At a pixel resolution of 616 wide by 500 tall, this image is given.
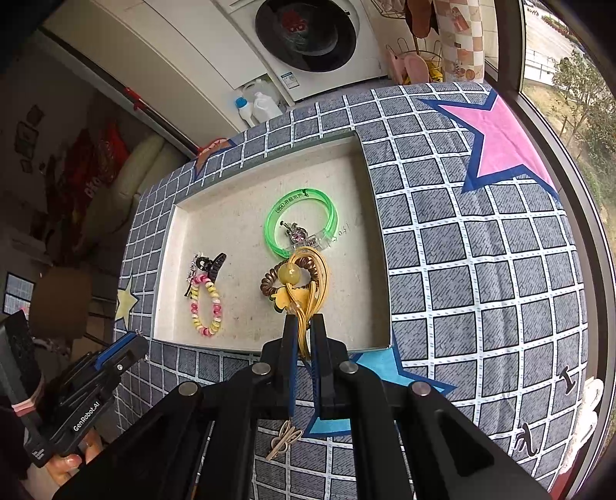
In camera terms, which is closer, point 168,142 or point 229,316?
point 229,316

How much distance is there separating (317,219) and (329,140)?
0.292 feet

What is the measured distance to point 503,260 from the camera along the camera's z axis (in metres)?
0.148

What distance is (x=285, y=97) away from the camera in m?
1.150

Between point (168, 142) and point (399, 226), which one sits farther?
point (168, 142)

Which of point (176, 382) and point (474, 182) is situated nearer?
point (474, 182)

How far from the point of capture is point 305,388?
0.635ft

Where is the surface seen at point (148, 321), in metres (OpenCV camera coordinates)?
(-0.254, 0.098, 0.329)

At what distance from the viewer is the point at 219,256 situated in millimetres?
270

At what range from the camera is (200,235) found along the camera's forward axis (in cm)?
31.7

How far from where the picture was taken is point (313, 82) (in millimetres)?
1027

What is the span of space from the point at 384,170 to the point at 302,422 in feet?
0.857

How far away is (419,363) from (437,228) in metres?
0.116

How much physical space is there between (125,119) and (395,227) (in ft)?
5.169

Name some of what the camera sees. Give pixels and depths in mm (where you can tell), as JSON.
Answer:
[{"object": "bead", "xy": [288, 273]}, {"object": "beige bow clip", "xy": [284, 442], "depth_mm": 181}]

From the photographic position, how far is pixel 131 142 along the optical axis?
1094mm

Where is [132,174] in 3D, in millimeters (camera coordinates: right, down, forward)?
(-832, -435, 894)

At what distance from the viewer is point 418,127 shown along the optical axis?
0.721ft
